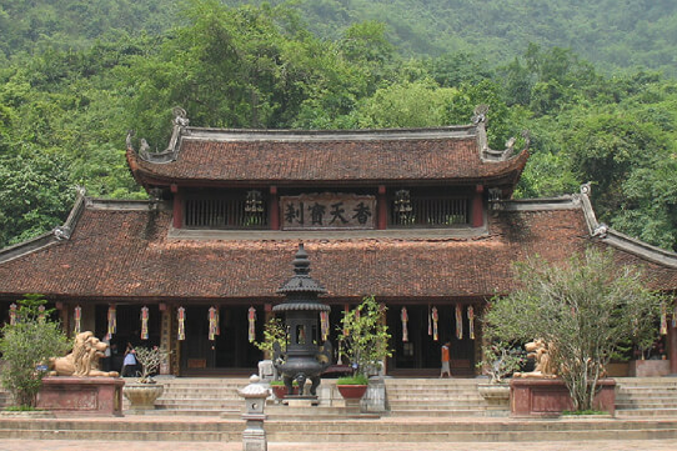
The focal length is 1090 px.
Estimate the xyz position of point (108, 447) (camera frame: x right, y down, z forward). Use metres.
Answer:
(-3.33, 3.21, 15.82)

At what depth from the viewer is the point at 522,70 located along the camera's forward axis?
232ft

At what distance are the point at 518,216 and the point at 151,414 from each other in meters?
14.6

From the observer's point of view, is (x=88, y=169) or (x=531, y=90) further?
(x=531, y=90)

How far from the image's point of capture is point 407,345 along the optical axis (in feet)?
104

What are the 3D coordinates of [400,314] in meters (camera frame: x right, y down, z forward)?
(1.80, 2.57, 31.63)

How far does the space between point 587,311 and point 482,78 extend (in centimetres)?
4598

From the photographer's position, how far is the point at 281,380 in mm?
23777

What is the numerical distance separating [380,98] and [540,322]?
33774 mm

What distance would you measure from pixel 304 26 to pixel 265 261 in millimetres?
34617

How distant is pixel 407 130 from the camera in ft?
114

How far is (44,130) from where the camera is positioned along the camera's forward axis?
2201 inches

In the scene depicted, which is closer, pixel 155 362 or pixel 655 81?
pixel 155 362

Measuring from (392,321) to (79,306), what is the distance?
29.2 ft

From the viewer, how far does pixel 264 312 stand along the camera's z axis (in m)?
31.0

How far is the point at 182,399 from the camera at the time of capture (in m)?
26.0

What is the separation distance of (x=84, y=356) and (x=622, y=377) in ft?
46.8

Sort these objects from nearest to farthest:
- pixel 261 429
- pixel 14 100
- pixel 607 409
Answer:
1. pixel 261 429
2. pixel 607 409
3. pixel 14 100

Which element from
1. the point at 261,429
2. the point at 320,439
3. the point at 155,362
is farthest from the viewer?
the point at 155,362

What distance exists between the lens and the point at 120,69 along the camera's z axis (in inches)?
2225

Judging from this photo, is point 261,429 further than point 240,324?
No

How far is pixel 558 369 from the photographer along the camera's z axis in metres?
21.5

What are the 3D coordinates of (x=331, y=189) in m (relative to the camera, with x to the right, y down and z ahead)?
(-0.21, -1.10, 32.83)
